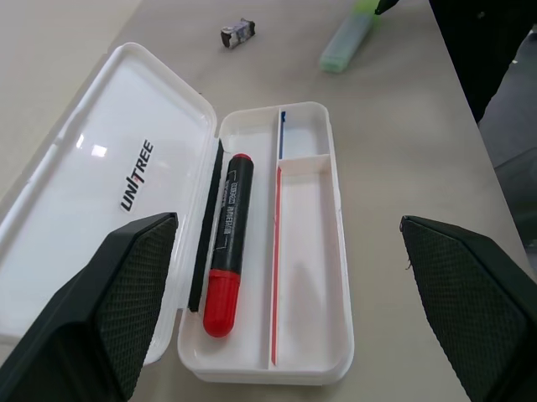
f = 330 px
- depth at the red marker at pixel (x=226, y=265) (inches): 8
